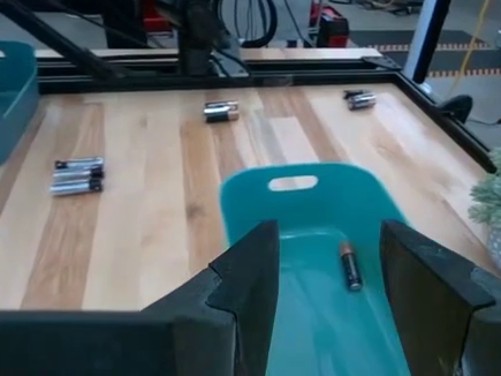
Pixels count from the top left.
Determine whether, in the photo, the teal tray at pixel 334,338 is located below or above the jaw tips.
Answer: Below.
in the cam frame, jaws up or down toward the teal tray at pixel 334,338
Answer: Down.
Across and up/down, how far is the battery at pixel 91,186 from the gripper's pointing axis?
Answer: Left 22.8 cm, then down 9.9 cm.
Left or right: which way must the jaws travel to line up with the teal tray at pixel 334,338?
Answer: Right.
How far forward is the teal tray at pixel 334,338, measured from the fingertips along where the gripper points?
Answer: About 13.9 cm.
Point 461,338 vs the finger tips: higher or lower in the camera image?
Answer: Lower.
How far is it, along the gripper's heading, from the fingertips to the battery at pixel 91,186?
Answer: About 27.5 cm.
